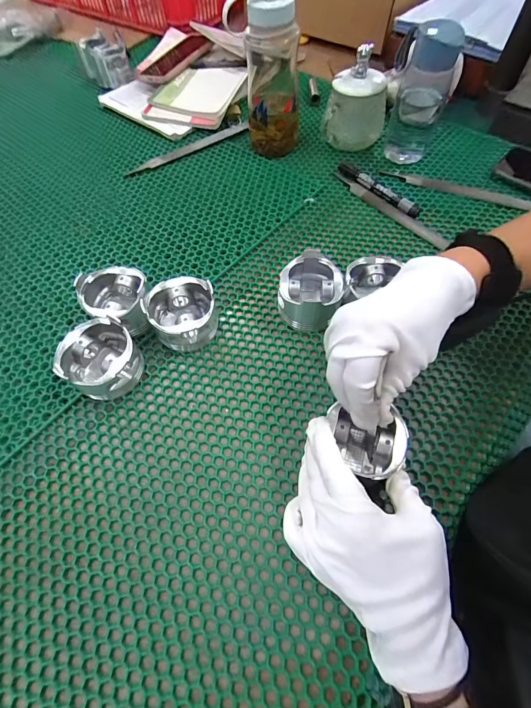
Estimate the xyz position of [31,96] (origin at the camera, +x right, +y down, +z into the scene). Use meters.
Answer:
(-0.450, -0.494, 0.643)

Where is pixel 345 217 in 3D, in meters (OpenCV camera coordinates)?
(0.115, -0.196, 0.481)

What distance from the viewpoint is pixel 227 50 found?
1.970 feet

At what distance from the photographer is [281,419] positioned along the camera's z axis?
13.39 inches

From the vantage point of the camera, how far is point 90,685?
24.7 centimetres

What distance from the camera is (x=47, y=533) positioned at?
0.971 ft

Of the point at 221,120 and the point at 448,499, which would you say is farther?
the point at 221,120

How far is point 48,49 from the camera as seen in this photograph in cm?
74.1

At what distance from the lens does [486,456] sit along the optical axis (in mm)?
322

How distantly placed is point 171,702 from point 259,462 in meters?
0.179

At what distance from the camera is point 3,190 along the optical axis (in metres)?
0.522

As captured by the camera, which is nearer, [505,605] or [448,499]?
[505,605]

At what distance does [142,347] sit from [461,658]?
370mm

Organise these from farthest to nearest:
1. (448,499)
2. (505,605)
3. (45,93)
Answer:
(45,93) → (448,499) → (505,605)

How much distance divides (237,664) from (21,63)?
3.485ft

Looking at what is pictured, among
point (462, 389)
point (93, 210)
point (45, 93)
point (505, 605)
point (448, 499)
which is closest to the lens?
point (505, 605)

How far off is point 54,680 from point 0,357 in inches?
12.05

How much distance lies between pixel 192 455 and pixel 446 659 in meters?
0.235

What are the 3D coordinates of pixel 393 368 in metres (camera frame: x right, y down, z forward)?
(0.099, 0.011, 0.258)

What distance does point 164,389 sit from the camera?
360mm

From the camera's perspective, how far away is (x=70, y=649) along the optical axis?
10.12 inches

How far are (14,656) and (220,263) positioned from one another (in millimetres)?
417

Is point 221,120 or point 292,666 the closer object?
point 292,666
